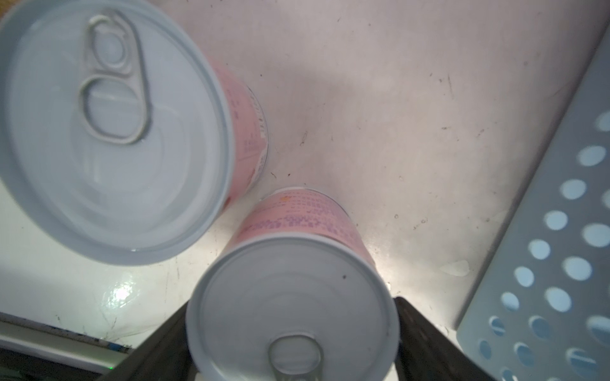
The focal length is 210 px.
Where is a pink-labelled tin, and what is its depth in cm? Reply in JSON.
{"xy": [291, 312], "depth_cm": 7.5}
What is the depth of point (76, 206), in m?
0.068
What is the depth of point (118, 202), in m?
0.067
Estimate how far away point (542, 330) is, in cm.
9.5
